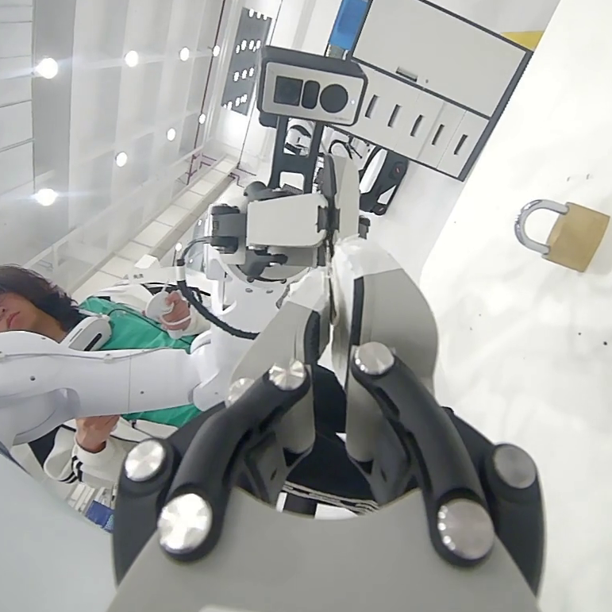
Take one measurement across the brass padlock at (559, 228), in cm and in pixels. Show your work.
Actual size ≈ 4.5 cm
Opposite edges: (548, 260), (569, 202)
Size in the image = √((569 - 548)² + (260 - 202)²) = 62 px
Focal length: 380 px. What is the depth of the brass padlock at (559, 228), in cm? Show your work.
Depth = focal length · actual size / size in the image = 380 · 4.5 / 62 = 27.6 cm
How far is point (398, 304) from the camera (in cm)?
10.2
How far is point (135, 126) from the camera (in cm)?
518.0
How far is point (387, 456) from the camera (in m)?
0.09
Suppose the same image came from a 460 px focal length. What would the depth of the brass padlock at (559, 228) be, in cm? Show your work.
Depth = focal length · actual size / size in the image = 460 · 4.5 / 62 = 33.4 cm
